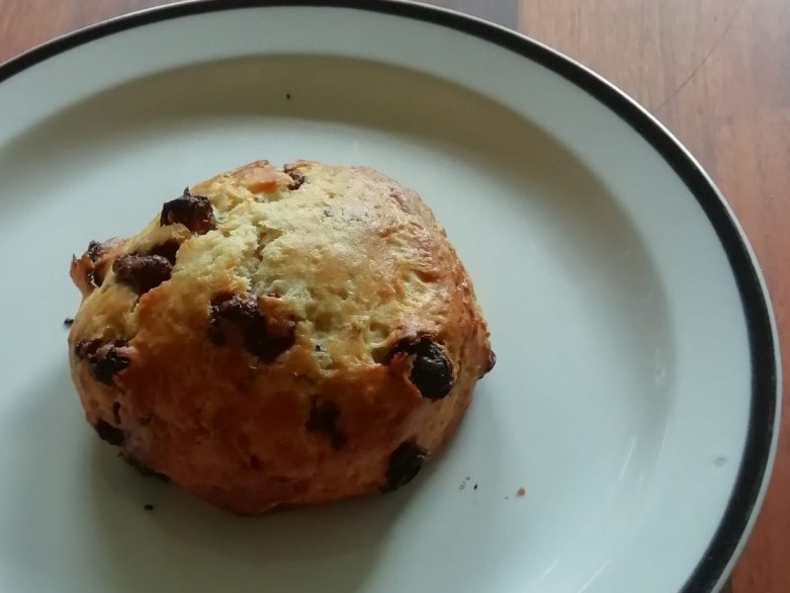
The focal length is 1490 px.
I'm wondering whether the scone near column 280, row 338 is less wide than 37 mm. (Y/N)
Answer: N
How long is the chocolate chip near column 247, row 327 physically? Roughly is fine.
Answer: 17 mm
